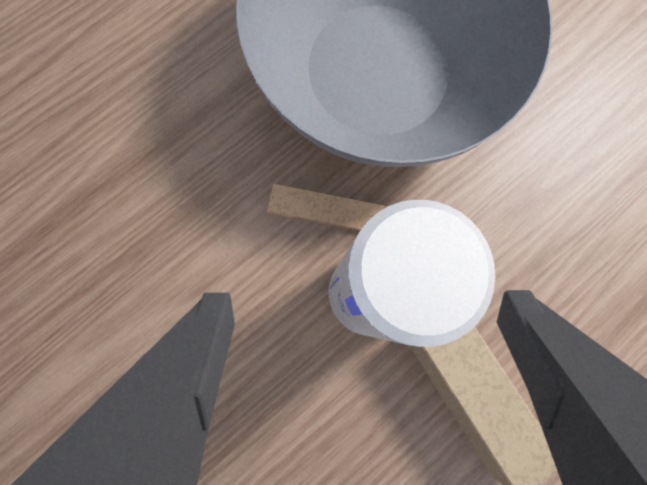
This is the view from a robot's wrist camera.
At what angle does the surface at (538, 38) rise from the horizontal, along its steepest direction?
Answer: 77°
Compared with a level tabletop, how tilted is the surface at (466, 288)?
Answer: 0°
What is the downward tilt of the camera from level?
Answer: 80°
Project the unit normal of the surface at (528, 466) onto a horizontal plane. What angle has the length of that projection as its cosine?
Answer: 90°
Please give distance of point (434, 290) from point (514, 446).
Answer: 14 centimeters
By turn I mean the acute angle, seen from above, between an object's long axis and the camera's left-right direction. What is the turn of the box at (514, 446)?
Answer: 58°
